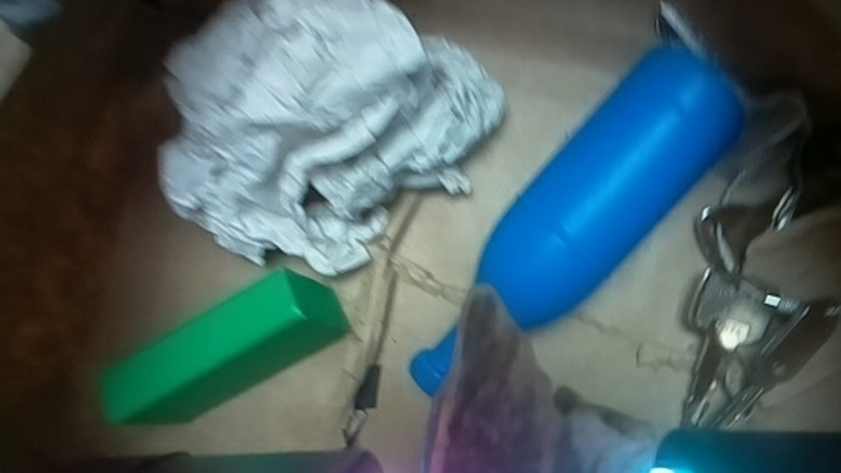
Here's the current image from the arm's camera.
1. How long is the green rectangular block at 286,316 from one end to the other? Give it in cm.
Approximately 6.8 centimetres
